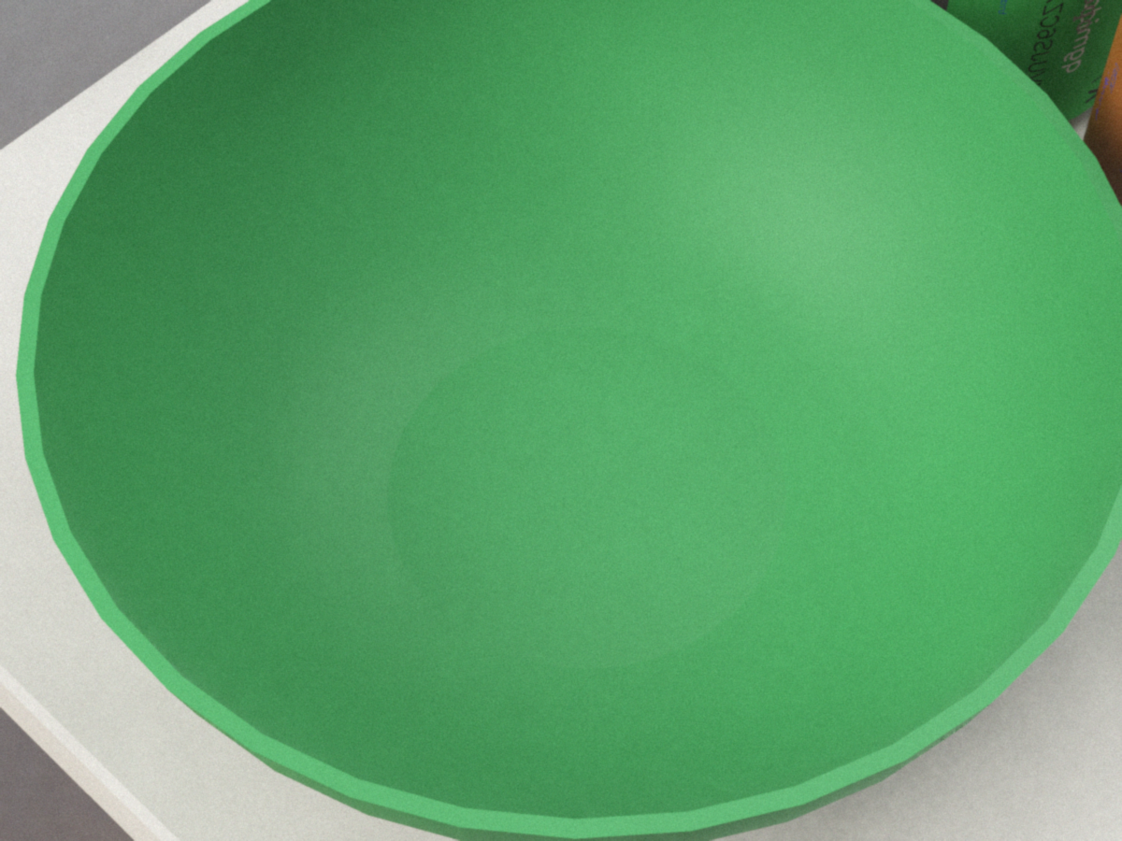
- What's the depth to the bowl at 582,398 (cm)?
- 40.6 centimeters.
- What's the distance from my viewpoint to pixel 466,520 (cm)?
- 39.0 centimeters.
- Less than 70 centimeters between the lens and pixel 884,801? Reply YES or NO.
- YES.
